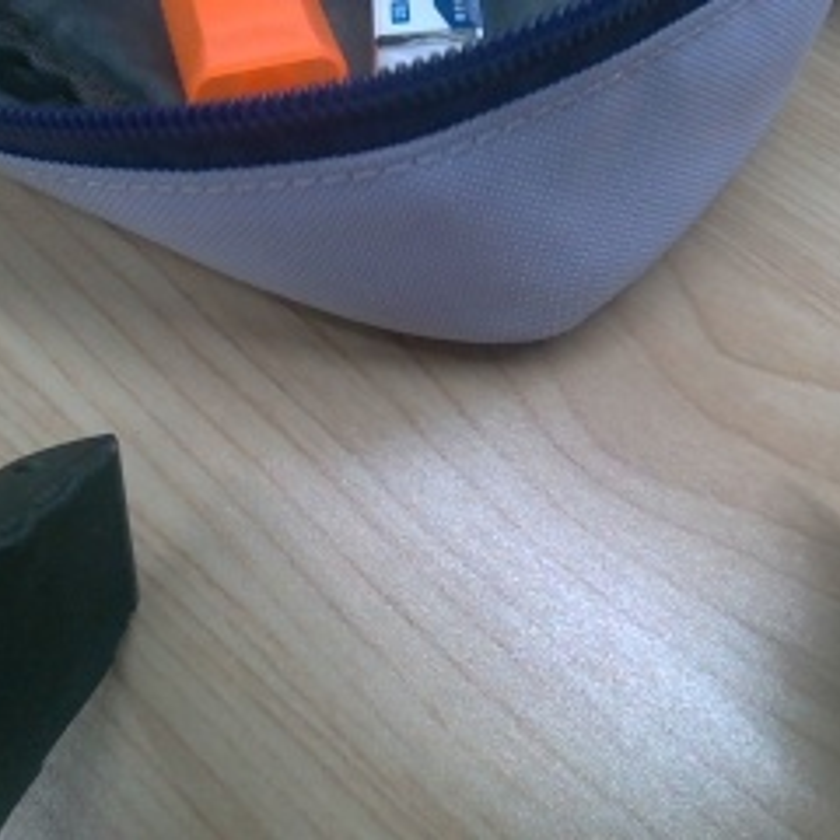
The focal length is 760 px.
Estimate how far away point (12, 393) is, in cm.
11.0
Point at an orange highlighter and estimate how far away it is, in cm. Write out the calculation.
Position in the image: (257, 47)
Edge pixels: (173, 50), (337, 50)
Size in pixels = 337 - 173 = 164 px
Physical size ~ 2.5 cm
Distance = focal length * physical size / size in pixels = 760 * 2.5 / 164 = 11.6 cm
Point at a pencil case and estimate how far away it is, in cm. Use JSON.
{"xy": [446, 197], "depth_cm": 8.6}
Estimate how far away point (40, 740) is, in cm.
6.5
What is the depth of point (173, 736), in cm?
8.9
